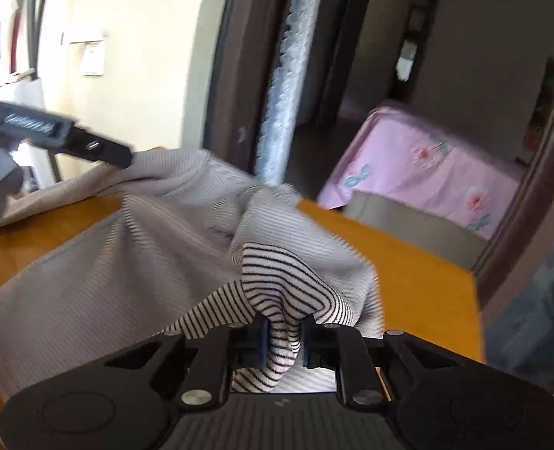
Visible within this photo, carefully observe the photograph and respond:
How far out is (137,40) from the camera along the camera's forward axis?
52.4 cm

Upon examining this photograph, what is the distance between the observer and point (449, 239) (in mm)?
1166

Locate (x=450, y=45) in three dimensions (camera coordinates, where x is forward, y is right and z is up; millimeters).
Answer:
(2234, 1803, 1940)

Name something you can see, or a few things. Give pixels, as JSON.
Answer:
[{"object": "striped garment", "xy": [274, 292]}]

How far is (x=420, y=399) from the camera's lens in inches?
1.96

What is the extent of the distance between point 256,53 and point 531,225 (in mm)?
779

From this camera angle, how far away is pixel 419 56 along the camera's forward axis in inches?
102.49

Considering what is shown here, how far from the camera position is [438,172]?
1046mm

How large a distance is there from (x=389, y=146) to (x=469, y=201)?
422 millimetres

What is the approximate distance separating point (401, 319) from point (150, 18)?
73.9 centimetres

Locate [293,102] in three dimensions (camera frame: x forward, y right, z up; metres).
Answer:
(0.854, 0.049, 0.385)

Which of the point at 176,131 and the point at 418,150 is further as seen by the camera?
the point at 418,150

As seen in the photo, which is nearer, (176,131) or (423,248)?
(176,131)

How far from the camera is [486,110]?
2363mm

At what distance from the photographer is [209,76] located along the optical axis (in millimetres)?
606

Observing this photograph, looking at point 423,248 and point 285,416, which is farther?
point 423,248

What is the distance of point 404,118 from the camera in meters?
1.077

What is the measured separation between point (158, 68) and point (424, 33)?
3272 mm
